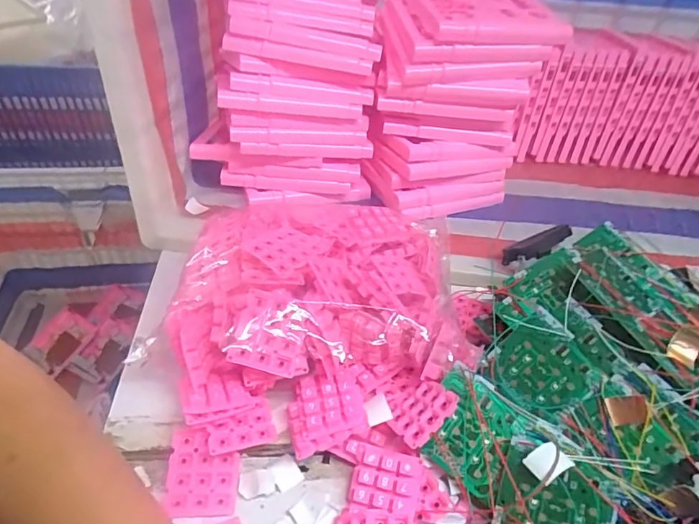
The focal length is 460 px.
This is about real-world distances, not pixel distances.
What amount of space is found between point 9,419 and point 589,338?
41.5 cm

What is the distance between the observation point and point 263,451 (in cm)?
37.2

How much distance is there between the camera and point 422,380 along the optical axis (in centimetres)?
37.9

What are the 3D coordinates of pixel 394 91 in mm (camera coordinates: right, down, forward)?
(52, -194, 527)

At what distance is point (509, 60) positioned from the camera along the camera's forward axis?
53.2cm

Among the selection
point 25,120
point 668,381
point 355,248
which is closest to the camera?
point 668,381

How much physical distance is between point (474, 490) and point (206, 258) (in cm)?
28.7

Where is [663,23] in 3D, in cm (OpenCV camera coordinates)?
(48.4, -36.8, 71.7)

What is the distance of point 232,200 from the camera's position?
0.585 metres

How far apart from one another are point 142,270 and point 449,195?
102.1 centimetres

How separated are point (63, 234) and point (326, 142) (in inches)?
36.72

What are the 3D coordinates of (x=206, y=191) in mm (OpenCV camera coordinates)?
(-181, -89, 588)

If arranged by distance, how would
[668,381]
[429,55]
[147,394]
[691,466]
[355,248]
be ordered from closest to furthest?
[691,466] → [668,381] → [147,394] → [355,248] → [429,55]

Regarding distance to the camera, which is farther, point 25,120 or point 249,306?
point 25,120

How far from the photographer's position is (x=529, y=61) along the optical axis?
539mm

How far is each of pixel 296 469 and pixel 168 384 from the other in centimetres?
12.9

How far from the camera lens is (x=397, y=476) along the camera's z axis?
0.350 metres

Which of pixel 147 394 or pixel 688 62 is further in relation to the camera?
pixel 688 62

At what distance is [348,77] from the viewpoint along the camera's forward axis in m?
0.523

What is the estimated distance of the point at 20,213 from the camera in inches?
44.24

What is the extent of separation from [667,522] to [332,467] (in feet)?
0.758

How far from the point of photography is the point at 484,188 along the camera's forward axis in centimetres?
61.3
